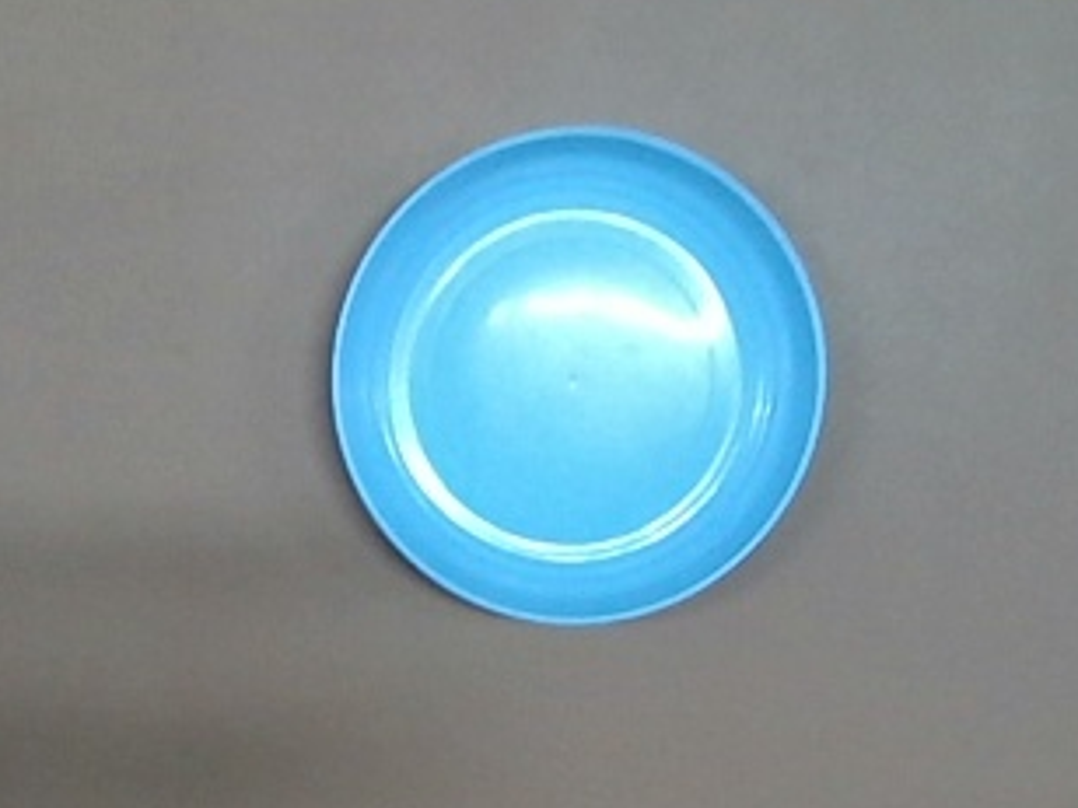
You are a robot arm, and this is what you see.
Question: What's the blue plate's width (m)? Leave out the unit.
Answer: 0.195

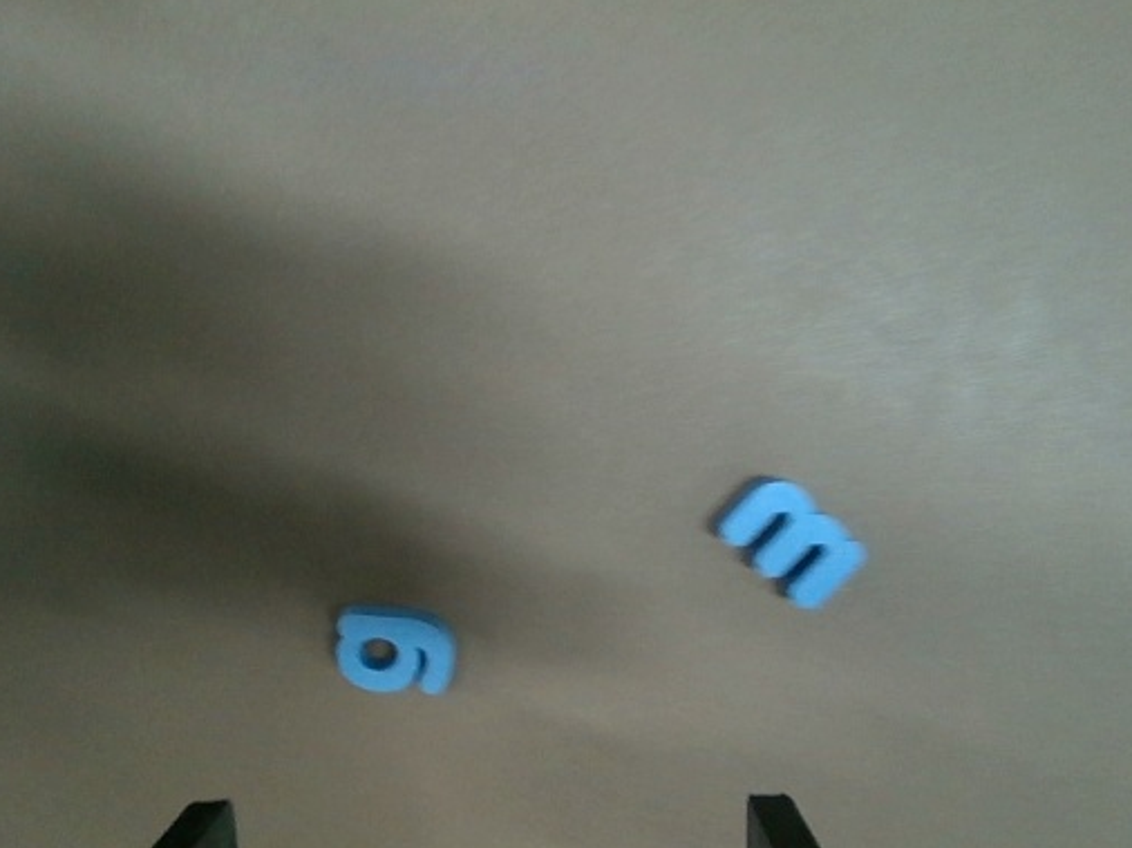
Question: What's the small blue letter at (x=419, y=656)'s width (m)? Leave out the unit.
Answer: 0.034

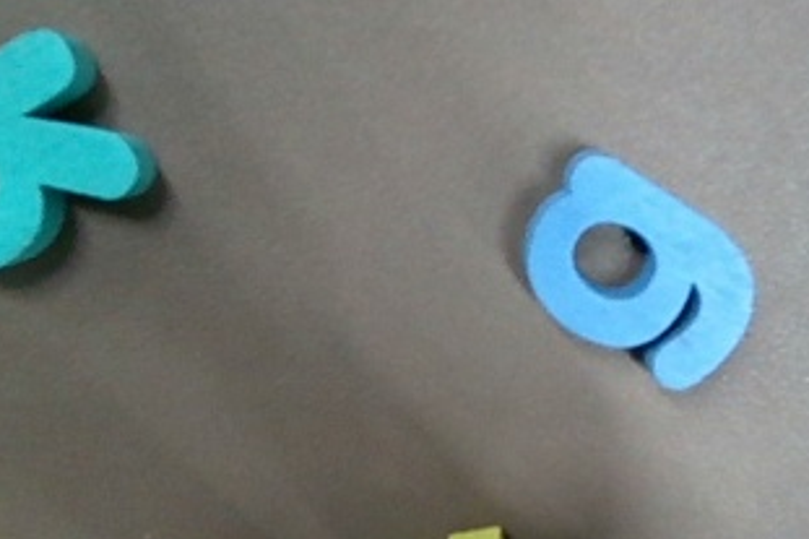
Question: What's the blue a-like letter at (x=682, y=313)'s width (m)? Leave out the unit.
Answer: 0.023

